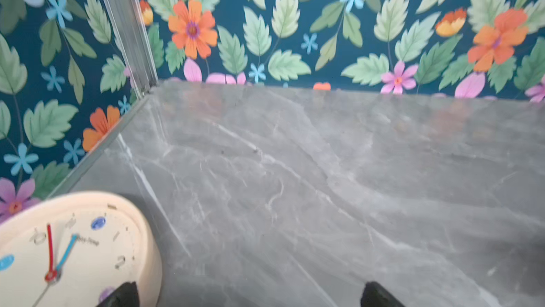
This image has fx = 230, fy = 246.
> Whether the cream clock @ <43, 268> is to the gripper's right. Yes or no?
No.
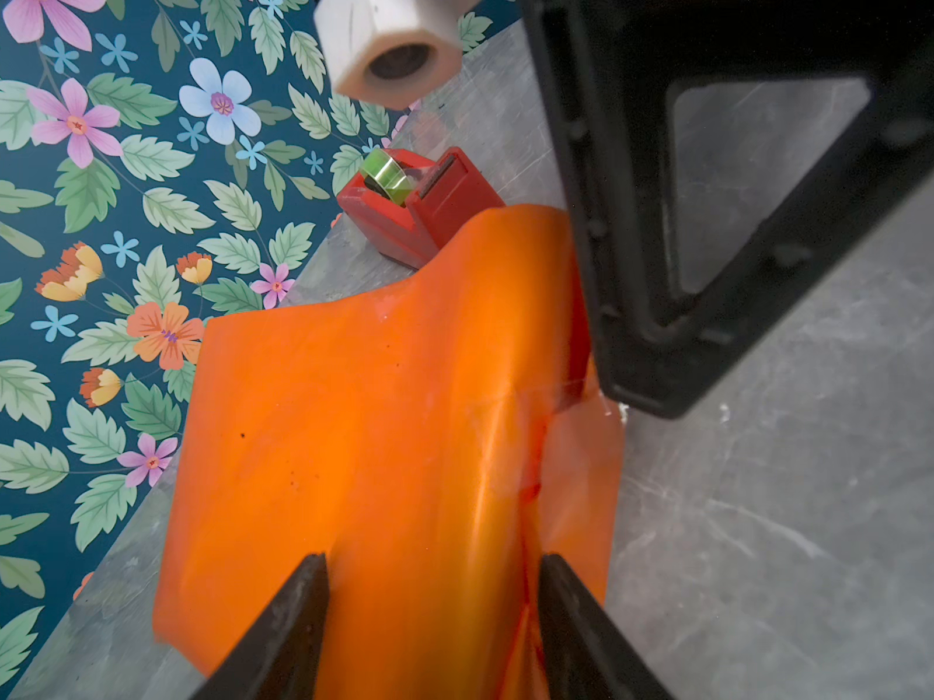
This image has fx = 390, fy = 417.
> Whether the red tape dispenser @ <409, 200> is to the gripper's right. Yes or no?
No.
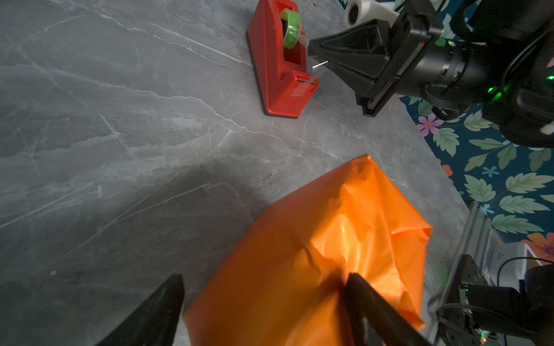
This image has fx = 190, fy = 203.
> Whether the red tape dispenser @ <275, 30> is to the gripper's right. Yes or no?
Yes.
